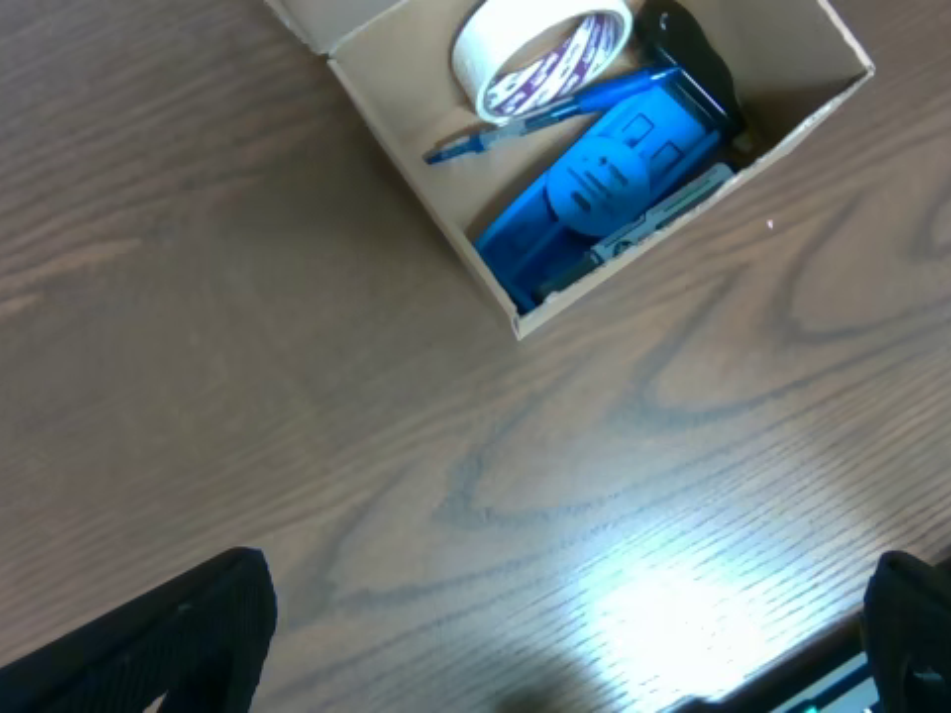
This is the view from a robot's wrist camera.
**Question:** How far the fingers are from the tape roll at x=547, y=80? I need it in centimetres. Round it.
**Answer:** roughly 30 centimetres

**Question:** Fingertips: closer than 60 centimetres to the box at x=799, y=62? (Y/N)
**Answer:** Y

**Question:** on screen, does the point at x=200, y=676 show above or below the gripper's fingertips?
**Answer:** below

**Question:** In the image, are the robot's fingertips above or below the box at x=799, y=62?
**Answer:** below

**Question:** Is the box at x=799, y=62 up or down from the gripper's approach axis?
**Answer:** up

